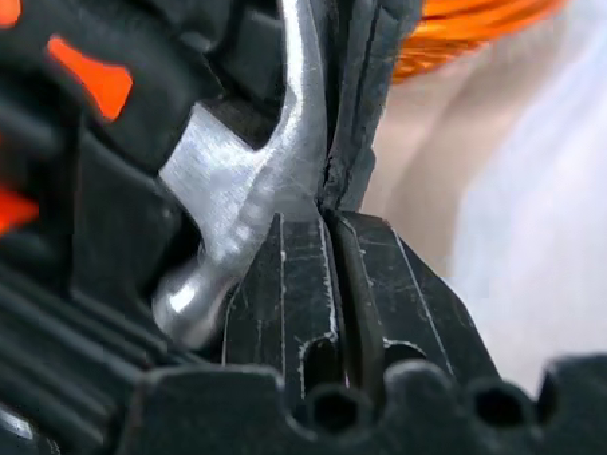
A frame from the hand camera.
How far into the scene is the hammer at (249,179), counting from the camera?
Roughly 11 cm.
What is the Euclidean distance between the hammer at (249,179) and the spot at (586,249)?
About 17 cm apart.
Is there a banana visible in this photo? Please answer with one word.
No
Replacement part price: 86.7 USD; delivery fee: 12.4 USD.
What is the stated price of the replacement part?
The replacement part is priced at 86.7 USD.
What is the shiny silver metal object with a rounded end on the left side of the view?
It is the metal head of a hammer.
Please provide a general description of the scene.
The photo is a close-up in which black gripper fingers extend from the bottom edge toward a silver metal tool resting against black molded material with orange accents. A blurred bright orange object appears at the top, and a pale, out-of-focus surface occupies the right side.
